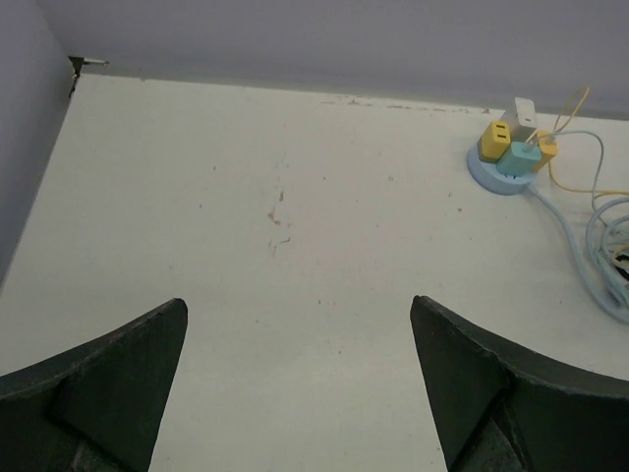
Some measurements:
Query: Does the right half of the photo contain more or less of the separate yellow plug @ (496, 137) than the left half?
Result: more
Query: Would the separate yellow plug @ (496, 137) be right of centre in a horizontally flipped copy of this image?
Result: no
